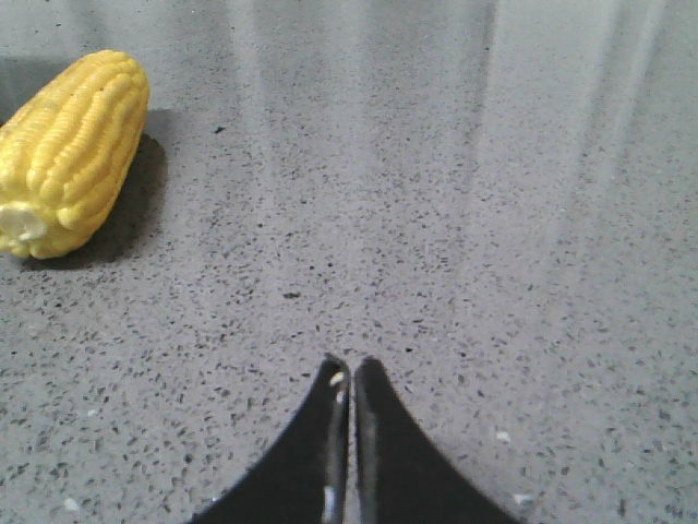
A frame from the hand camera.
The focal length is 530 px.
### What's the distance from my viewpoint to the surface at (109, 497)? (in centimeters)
14.0

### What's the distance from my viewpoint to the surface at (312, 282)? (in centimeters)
20.7

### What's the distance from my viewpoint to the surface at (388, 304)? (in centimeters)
19.7

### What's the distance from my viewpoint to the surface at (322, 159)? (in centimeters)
28.7

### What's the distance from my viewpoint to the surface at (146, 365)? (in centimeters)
17.5

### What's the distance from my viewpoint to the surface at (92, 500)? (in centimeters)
13.9

